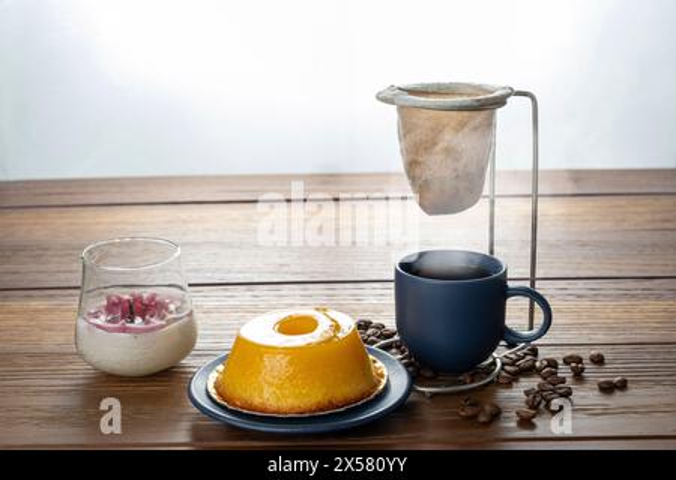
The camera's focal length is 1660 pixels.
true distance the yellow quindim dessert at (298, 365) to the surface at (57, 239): 0.435 meters
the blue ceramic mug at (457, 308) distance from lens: 0.946 meters
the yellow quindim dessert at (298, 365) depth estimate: 0.901 meters
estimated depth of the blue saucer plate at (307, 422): 0.890 meters
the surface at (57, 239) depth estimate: 1.283 meters
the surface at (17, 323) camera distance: 1.078 meters
